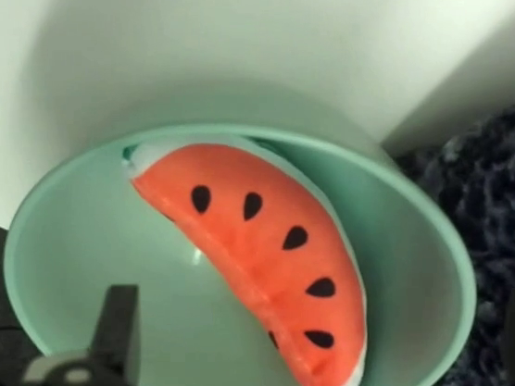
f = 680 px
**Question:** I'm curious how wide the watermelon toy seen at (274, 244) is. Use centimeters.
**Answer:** It measures about 5.1 cm.

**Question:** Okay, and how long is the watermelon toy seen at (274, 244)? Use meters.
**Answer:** About 0.110 m, I think.

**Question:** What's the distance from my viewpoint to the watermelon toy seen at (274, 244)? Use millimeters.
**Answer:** Around 264 mm.

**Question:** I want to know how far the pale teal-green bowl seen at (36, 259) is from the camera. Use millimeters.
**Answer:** That's 254 mm.

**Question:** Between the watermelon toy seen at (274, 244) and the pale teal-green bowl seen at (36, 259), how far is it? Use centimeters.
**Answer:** 9.1 cm or so.

